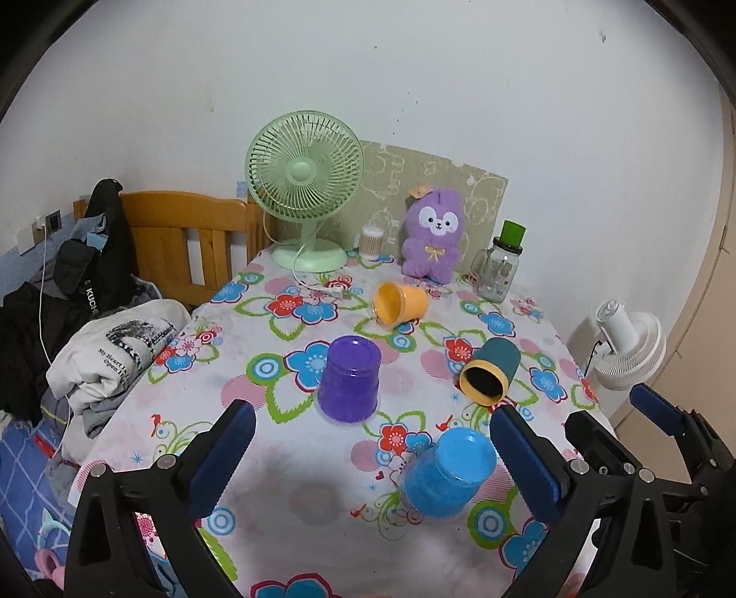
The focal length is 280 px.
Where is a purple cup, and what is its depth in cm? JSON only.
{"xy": [348, 387], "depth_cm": 27.0}
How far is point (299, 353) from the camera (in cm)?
37.9
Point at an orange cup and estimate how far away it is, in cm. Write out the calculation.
Position in the image: (397, 304)
Opposite edges: (372, 311), (425, 291)
Size in the image = √((425 − 372)² + (311 − 291)²) = 57 px
True size ≈ 9.6 cm
Distance from the camera = focal length × true size ÷ size in the image = 280 × 9.6 ÷ 57 = 47.2 cm
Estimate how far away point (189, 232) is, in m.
0.701
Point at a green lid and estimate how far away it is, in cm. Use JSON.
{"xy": [512, 233], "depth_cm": 54.1}
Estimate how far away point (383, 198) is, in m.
0.655
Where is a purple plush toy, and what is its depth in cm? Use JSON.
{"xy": [435, 223], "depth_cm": 59.9}
